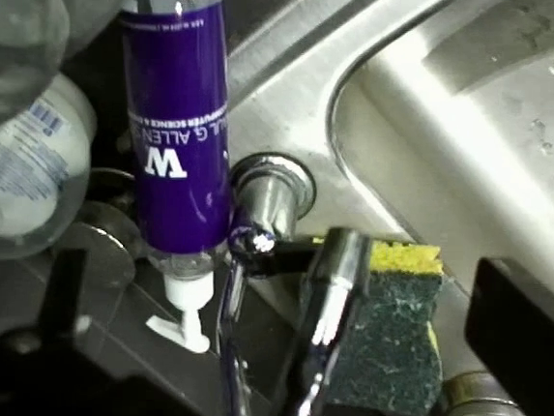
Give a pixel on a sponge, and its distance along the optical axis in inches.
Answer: 386,341, 16.0 in
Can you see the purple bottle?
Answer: yes
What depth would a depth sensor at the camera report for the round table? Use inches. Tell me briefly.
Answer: I can't spot any round table.
